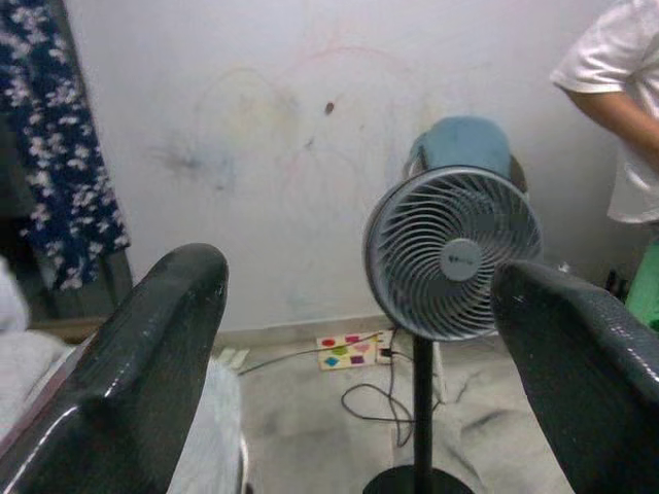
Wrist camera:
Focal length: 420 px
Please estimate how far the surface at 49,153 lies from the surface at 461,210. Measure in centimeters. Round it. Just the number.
84

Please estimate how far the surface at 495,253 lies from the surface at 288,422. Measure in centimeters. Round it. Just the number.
84

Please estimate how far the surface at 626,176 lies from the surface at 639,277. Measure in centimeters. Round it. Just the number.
26

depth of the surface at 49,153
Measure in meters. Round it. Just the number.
0.87

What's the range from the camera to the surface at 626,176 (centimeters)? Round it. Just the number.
100

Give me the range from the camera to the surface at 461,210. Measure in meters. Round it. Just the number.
0.60

